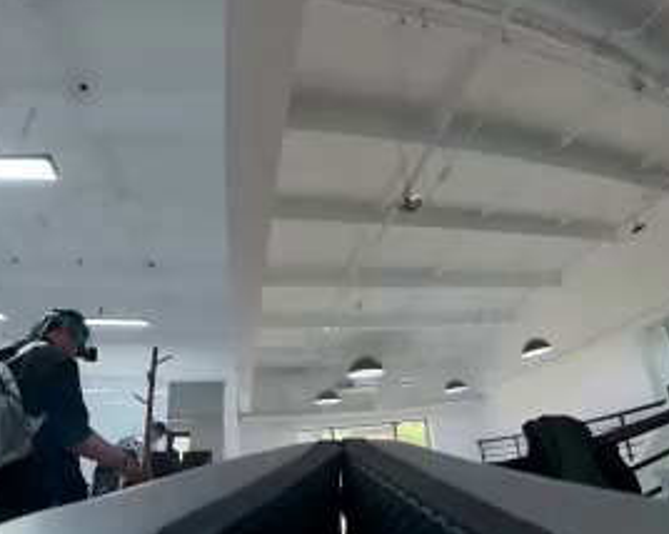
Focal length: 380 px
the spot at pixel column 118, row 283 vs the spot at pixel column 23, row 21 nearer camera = the spot at pixel column 23, row 21
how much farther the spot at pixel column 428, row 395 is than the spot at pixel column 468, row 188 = 2.74 metres
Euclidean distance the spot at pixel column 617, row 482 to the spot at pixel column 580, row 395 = 6.21 metres
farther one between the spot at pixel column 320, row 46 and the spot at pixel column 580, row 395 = the spot at pixel column 580, row 395
